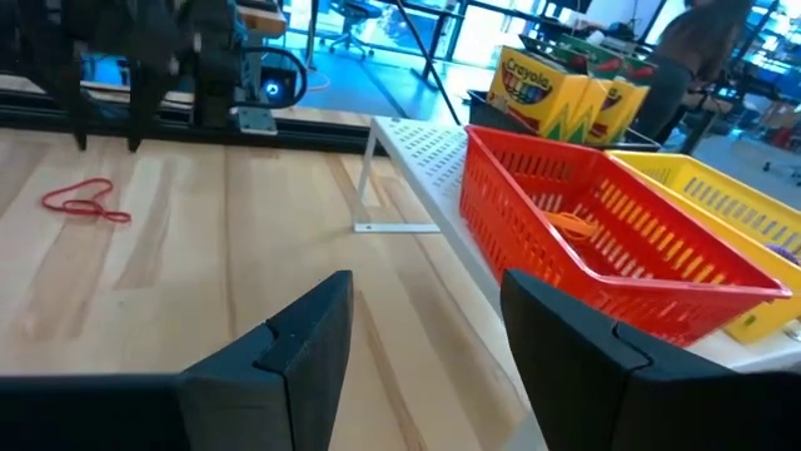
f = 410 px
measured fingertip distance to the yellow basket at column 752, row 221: 32.0 cm
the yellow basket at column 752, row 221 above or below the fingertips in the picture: above
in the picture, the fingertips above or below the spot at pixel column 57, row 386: above
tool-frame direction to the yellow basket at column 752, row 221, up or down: down
